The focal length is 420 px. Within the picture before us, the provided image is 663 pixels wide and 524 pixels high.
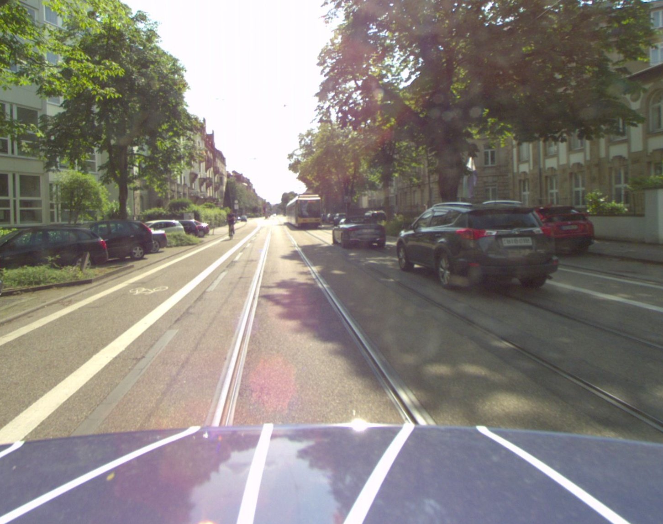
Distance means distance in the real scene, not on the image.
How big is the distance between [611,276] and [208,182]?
72.8 m

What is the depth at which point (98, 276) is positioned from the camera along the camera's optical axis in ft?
35.7

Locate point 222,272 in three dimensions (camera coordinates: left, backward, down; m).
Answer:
(3.36, -12.21, 0.30)

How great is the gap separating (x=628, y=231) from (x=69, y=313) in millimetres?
18456

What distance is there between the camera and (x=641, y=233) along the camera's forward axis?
16.5 m

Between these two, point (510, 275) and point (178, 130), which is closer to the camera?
point (510, 275)

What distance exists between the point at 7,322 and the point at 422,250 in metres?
8.04

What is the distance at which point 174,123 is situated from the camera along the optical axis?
19.3 meters

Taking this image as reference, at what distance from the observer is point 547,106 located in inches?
681

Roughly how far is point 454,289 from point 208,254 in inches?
500

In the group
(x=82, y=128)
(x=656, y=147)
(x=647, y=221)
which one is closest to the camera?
(x=647, y=221)

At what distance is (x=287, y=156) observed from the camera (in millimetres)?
66592

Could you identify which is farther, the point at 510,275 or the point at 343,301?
the point at 343,301

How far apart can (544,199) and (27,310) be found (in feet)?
106

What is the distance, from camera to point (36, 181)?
69.4 feet

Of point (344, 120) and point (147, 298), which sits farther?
point (344, 120)

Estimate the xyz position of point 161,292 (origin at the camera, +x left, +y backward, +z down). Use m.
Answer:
(3.99, -9.26, 0.70)

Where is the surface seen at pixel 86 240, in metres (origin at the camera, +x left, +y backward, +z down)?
(7.53, -11.69, -0.63)

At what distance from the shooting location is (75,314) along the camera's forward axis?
7.11 metres

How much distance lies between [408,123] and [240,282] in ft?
52.4

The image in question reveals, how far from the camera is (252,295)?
8712 mm

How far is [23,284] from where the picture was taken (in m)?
8.76

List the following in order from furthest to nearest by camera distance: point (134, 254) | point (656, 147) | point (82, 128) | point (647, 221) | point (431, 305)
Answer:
1. point (656, 147)
2. point (82, 128)
3. point (647, 221)
4. point (134, 254)
5. point (431, 305)
